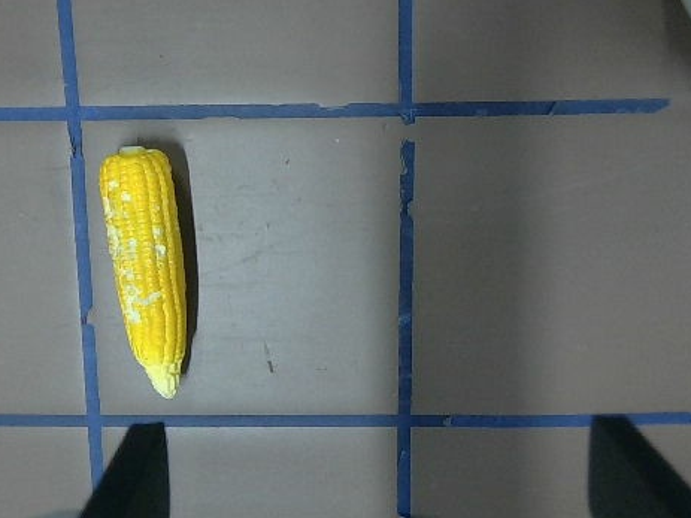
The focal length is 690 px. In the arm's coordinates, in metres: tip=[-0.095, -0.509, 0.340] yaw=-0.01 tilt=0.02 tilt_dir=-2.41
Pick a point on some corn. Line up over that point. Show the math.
Corn: pixel (138, 191)
Going straight down, the gripper lands at: (345, 207)
Error right in the image: about -0.138 m
Error up in the image: about 0.021 m
Image right, in the arm's axes = (cos(yaw), sin(yaw)) = (cos(-0.01), sin(-0.01)) = (1.000, -0.010)
Image up, in the arm's axes = (-sin(yaw), cos(yaw)) = (0.010, 1.000)
Move = error right * image right + error up * image up = -0.138 * (1.000, -0.010) + 0.021 * (0.010, 1.000) = (-0.138, 0.022) m
New position = tip + move = (-0.095, -0.509) + (-0.138, 0.022) = (-0.233, -0.487) m
Length of the move = sqrt((-0.138)^2 + 0.022^2) = 0.140 m
Lined up before moving (within 0.02 m)? 0.140 >= 0.02, so no
